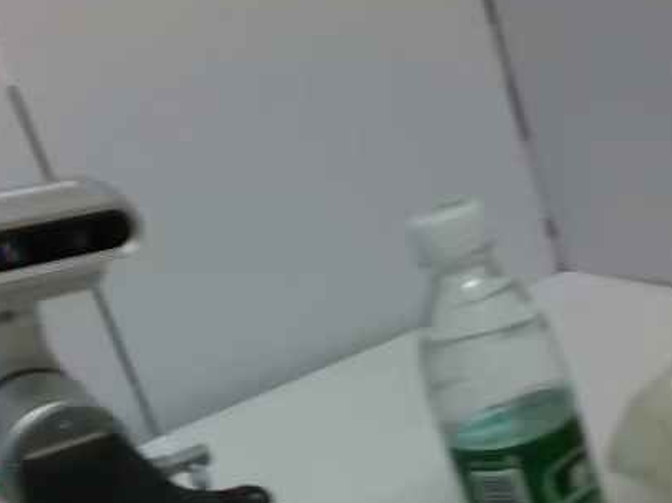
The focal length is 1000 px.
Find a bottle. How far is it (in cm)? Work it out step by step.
Pixel: (495, 369)
Edges: (440, 426), (570, 388)
Span in the image = sqrt((570 - 440)^2 + (426 - 388)^2) = 135 px
Physical span ≈ 5.5 cm
Depth = focal length * physical span / span in the image = 1000 * 5.5 / 135 = 40.7 cm
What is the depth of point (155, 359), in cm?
87.2
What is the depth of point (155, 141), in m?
0.83
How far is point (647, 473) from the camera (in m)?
0.43
